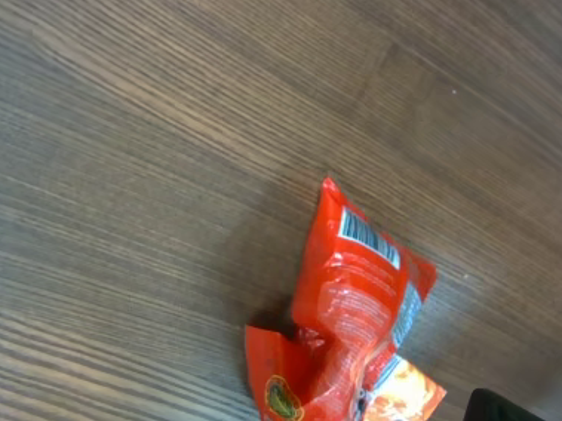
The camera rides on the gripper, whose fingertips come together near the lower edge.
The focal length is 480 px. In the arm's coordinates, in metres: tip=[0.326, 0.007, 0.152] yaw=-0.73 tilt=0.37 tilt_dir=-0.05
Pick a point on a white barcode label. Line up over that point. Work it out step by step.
White barcode label: pixel (356, 230)
Going straight down, the gripper lands at: (130, 242)
Error right in the image ≈ 0.112 m
Error up in the image ≈ 0.007 m
Image right, in the arm's axes = (cos(yaw), sin(yaw)) = (cos(-0.73), sin(-0.73)) = (0.745, -0.667)
Image up, in the arm's axes = (-sin(yaw), cos(yaw)) = (0.667, 0.745)
Move = error right · image right + error up · image up = 0.112 · (0.745, -0.667) + 0.007 · (0.667, 0.745) = (0.088, -0.069) m
Target = tip + move = (0.326, 0.007) + (0.088, -0.069) = (0.414, -0.062) m
Distance to move = √(0.088² + (-0.069)²) = 0.112 m
Lined up before moving (within 0.02 m)? 0.112 ≥ 0.02, so no
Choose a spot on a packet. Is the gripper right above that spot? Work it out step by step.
Packet: pixel (365, 277)
Going straight down, the gripper lands at: (130, 242)
Error right in the image ≈ 0.111 m
Error up in the image ≈ -0.015 m
Image right, in the arm's axes = (cos(yaw), sin(yaw)) = (cos(-0.73), sin(-0.73)) = (0.745, -0.667)
Image up, in the arm's axes = (-sin(yaw), cos(yaw)) = (0.667, 0.745)
Move = error right · image right + error up · image up = 0.111 · (0.745, -0.667) + (-0.015) · (0.667, 0.745) = (0.073, -0.085) m
Target = tip + move = (0.326, 0.007) + (0.073, -0.085) = (0.399, -0.078) m
Distance to move = √(0.073² + (-0.085)²) = 0.112 m
Lined up (within 0.02 m)? 0.112 ≥ 0.02, so no
